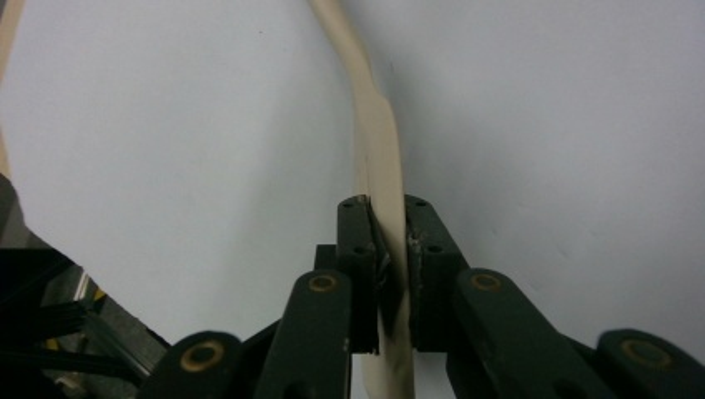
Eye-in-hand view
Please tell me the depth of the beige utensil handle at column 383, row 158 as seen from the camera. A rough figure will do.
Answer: 4 inches
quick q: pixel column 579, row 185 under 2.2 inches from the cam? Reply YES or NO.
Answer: NO
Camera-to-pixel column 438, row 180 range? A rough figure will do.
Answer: 6 inches
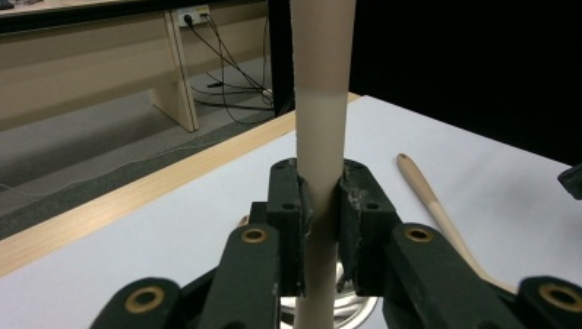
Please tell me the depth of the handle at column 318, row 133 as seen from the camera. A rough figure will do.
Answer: 3 inches
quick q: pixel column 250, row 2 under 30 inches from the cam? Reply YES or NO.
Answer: NO
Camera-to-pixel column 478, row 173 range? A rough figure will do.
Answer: 19 inches
